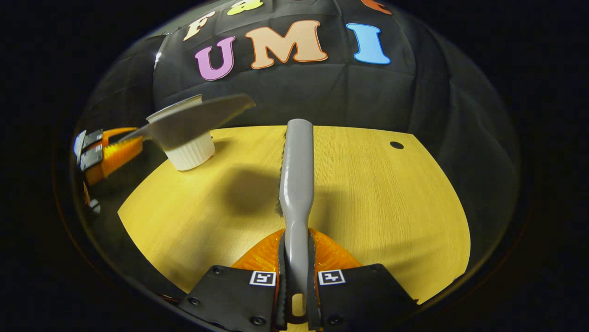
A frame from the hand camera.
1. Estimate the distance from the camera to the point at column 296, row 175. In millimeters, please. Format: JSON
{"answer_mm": 132}
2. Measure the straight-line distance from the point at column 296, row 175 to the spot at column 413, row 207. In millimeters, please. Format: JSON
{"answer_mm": 259}
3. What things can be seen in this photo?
There is a wooden table, a white ribbed cup, a blade at the left, a long grey object held in the gripper, and colourful letters on a dark cloth.
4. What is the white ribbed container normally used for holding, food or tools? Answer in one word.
Food
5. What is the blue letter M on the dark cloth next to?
The letter M is orange-brown, not blue, and it sits between a pink U and a blue I.
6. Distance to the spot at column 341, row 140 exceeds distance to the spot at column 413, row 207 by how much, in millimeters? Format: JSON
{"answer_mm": 262}
